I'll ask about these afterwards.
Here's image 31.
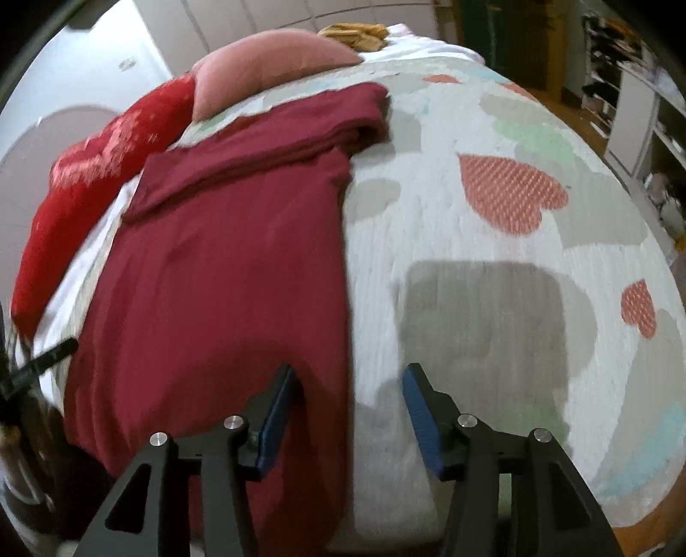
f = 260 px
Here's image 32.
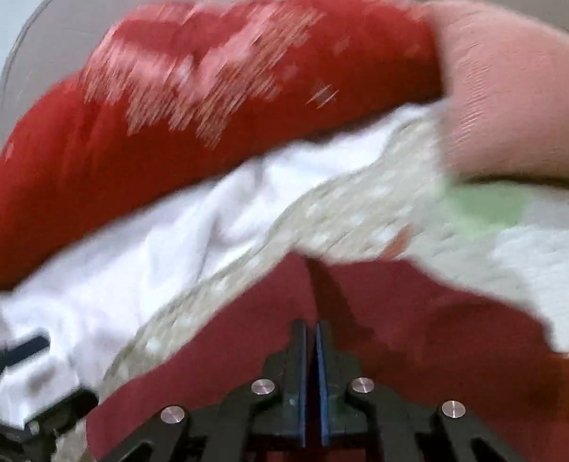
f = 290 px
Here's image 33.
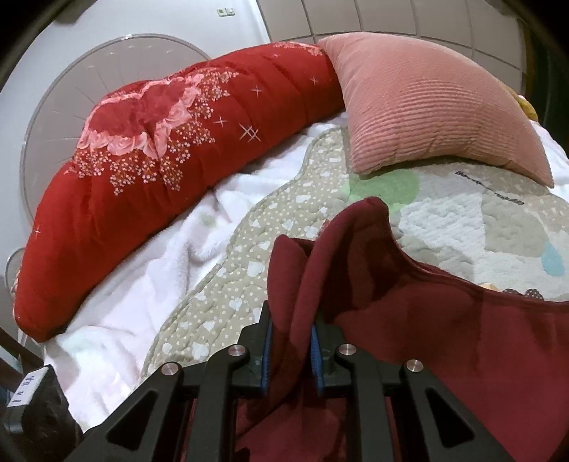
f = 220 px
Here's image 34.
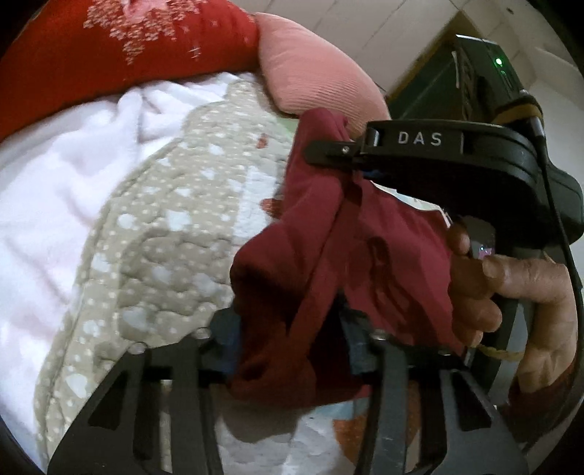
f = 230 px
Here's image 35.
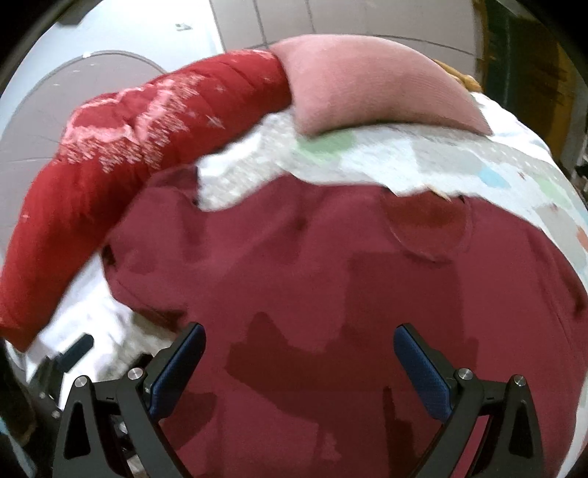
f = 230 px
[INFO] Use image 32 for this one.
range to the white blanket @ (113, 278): 24.9 cm.
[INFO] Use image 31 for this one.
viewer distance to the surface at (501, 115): 20.4 cm.
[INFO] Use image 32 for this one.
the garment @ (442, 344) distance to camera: 13.2 cm.
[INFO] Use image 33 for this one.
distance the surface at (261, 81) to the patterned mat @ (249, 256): 29.1 cm.
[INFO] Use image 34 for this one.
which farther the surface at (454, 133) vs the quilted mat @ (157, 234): The quilted mat @ (157, 234).
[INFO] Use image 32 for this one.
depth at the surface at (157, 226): 28.0 cm.
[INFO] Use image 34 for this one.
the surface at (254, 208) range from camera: 18.5 cm.
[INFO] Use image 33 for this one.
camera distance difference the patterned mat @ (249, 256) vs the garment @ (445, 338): 10.9 cm.
